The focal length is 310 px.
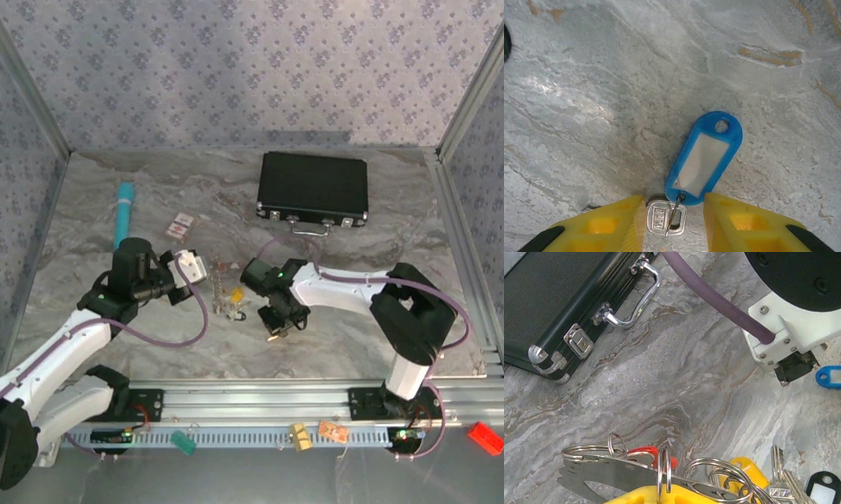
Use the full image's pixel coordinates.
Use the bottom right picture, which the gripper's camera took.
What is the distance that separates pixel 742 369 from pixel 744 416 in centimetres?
5.2

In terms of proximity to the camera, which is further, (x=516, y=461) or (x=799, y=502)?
(x=516, y=461)

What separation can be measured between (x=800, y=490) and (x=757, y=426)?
6.2 cm

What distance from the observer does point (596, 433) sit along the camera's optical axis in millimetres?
316

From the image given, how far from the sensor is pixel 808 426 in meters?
0.252

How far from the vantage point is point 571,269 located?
1.312 ft

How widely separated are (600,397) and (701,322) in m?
0.145

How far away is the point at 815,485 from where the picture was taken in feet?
0.738

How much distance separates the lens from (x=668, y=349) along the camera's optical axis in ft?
1.155

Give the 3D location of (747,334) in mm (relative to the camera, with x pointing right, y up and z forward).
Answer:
(47, 27, 196)

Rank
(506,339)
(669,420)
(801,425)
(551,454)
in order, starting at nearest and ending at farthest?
1. (801,425)
2. (669,420)
3. (551,454)
4. (506,339)

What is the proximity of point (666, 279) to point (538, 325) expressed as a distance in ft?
0.603

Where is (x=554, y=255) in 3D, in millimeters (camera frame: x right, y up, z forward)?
(-173, 180, 440)

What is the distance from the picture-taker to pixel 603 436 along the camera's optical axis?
0.311m

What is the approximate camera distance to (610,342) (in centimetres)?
39.1

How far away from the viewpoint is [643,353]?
1.186 feet

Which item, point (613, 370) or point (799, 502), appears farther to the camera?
point (613, 370)
